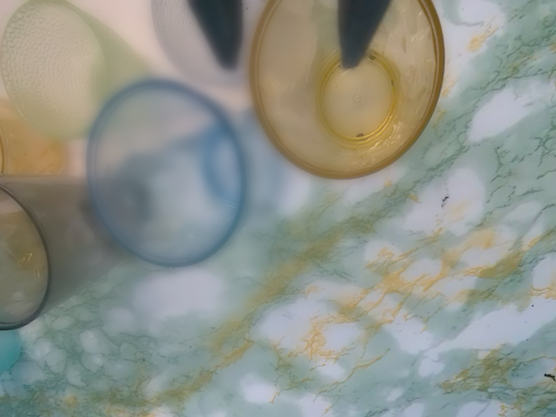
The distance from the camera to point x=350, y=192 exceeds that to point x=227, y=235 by 12.3 cm.
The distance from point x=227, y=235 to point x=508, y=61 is 22.5 cm.
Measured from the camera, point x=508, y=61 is 32.3 cm away.
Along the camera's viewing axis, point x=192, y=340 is 39.8 cm out.
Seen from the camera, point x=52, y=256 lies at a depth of 25.5 cm.
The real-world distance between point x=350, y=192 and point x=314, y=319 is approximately 10.0 cm.
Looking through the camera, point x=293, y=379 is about 38.1 cm away.
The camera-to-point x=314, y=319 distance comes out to 37.1 cm.
